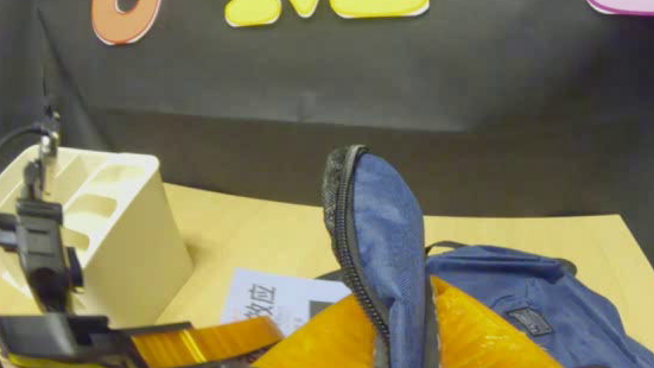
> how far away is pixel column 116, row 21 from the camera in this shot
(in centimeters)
71.9 centimeters.
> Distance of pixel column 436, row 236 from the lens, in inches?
22.9 inches.
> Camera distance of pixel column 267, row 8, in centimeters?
57.1 centimeters.
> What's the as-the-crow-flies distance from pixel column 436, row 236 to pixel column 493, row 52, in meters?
0.321 meters.
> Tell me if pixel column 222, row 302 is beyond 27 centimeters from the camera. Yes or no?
Yes.
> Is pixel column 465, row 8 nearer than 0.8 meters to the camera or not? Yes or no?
Yes.
